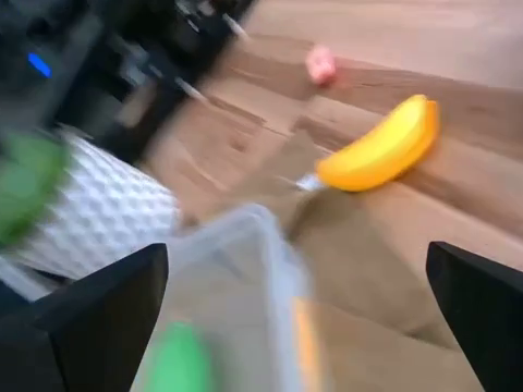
- the banana at <374, 159> grasp width: 0.03 m
- est. length of the banana at <374, 159>: 0.09 m
